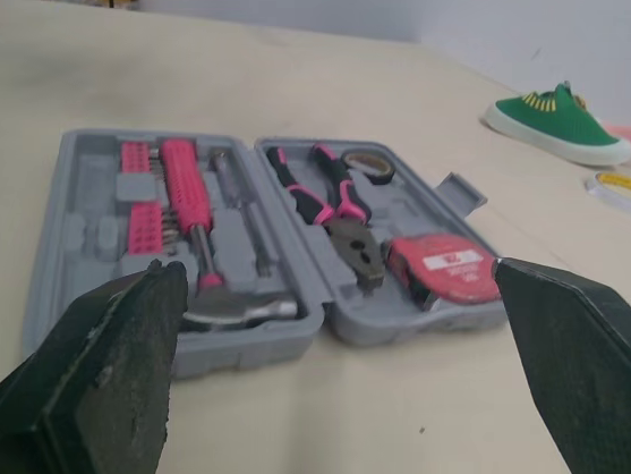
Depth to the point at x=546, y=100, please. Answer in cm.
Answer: Somewhere near 52.6 centimeters.
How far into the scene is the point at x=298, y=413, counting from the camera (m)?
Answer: About 0.181 meters.
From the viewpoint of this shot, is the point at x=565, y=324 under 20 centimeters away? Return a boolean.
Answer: True
